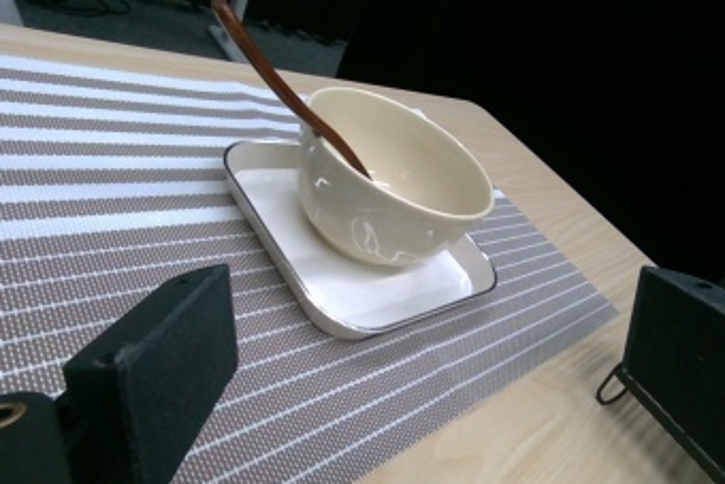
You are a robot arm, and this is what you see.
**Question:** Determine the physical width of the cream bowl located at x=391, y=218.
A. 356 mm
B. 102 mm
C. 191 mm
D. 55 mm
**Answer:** B

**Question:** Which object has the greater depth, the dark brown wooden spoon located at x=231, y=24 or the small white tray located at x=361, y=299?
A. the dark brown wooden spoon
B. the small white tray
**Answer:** B

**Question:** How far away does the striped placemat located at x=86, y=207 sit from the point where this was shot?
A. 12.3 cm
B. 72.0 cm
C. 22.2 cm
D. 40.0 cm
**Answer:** C

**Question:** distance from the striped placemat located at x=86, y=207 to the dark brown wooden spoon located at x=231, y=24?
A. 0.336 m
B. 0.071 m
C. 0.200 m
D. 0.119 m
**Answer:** D

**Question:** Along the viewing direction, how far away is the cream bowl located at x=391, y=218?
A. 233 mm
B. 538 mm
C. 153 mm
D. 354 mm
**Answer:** A

